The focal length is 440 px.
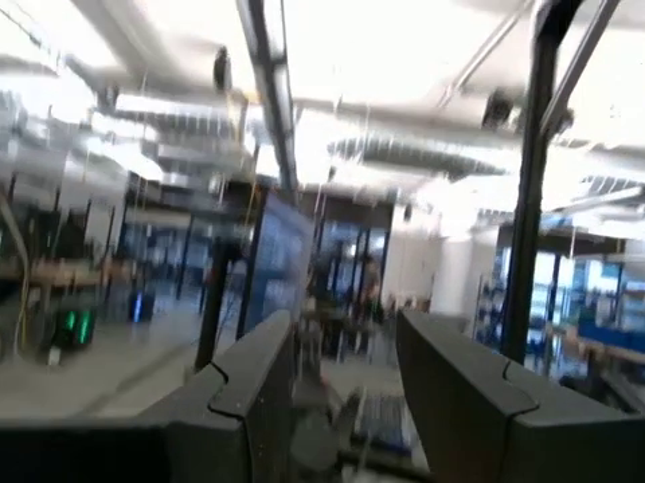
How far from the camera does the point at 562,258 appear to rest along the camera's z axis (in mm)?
5293

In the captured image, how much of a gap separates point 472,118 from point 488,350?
180.28 inches

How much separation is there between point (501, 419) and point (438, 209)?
543.3 centimetres

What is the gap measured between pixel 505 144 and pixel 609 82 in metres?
1.124

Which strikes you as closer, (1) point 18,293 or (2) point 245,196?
(1) point 18,293

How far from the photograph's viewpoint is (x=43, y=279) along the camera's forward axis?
430.2cm

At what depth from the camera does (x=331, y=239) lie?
529.7 cm

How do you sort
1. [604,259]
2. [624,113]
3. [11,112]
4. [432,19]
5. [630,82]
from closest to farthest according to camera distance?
1. [432,19]
2. [630,82]
3. [624,113]
4. [11,112]
5. [604,259]

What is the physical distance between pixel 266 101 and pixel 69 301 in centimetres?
338.2

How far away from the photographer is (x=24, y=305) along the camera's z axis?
4.083m

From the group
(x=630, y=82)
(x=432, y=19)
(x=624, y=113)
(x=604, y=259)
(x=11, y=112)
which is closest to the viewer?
(x=432, y=19)

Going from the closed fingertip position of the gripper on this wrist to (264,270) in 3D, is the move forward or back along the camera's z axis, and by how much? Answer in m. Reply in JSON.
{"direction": "forward", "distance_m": 1.106}

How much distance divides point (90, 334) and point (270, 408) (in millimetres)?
5422

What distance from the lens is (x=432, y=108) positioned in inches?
163.73

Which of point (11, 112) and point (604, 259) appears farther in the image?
point (604, 259)

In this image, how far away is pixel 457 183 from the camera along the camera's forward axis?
199.70 inches

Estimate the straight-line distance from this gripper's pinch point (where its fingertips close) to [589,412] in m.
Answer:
0.060

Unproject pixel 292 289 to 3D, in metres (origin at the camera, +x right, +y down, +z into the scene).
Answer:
(-0.110, 0.170, 1.554)

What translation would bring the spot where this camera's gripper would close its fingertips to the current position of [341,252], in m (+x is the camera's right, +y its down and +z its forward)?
(0.223, 0.118, 5.172)

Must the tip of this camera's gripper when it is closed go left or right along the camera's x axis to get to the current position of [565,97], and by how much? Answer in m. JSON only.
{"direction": "right", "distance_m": 0.413}

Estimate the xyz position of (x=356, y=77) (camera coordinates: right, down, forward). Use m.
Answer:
(0.291, -1.419, 3.781)

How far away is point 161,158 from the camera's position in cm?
553.7

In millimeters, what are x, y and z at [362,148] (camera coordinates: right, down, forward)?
(410, -980, 4612)

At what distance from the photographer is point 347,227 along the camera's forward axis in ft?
17.399

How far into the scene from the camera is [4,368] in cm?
362.4

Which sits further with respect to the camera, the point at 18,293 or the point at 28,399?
the point at 18,293

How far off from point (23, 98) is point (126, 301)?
253.3cm
